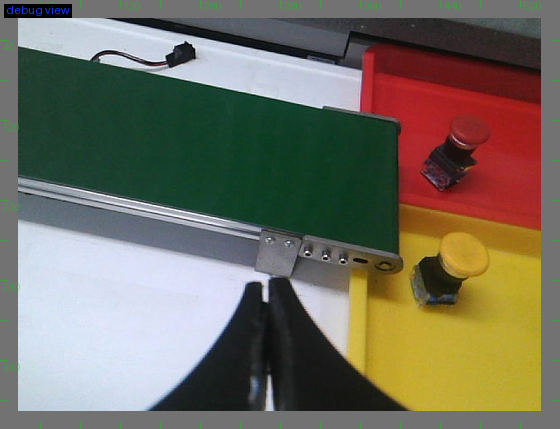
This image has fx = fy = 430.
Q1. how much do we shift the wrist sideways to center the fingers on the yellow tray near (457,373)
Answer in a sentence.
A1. It comes to 152 millimetres right.

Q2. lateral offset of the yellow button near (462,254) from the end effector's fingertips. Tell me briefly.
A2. Best guess: 148 millimetres right.

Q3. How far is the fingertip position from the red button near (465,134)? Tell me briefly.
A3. Approximately 357 millimetres.

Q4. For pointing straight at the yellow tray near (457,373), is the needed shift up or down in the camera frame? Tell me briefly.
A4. Needs to go down.

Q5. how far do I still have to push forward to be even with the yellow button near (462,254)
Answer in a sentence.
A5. I'd say 198 millimetres.

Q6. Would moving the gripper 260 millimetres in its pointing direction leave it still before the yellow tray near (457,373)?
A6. No

